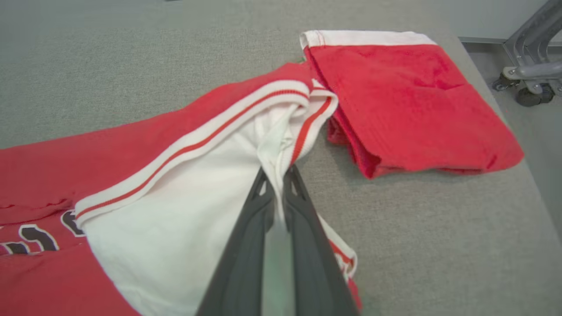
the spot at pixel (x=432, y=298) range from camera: 0.158 m.
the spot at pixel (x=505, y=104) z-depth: 0.649 m.
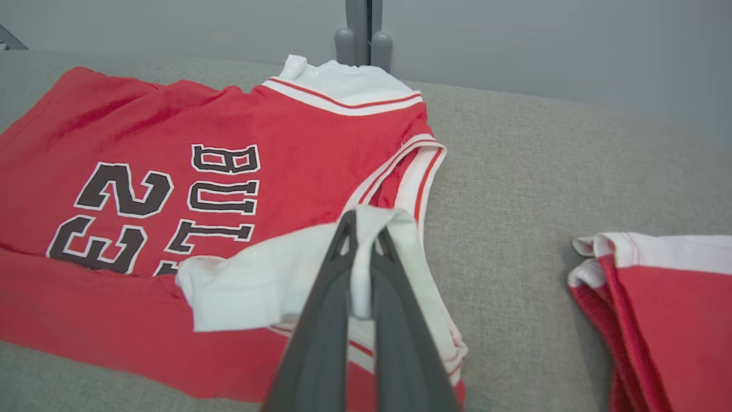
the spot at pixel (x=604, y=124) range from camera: 0.263 m.
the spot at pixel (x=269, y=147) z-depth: 0.230 m.
